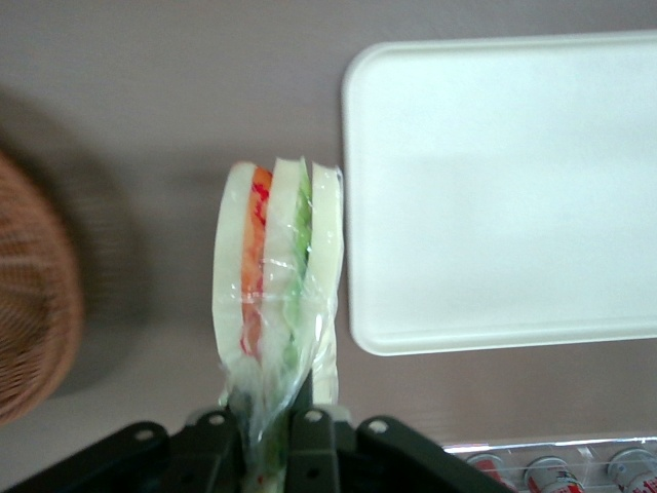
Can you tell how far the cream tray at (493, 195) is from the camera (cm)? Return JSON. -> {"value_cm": 34}
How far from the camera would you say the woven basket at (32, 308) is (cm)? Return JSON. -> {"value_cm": 34}
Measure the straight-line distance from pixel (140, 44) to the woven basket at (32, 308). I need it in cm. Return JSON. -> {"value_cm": 24}
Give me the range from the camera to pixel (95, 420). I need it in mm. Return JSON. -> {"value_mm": 406}
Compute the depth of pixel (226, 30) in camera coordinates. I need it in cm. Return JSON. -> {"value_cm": 29}
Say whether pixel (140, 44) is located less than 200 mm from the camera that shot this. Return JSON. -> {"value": false}
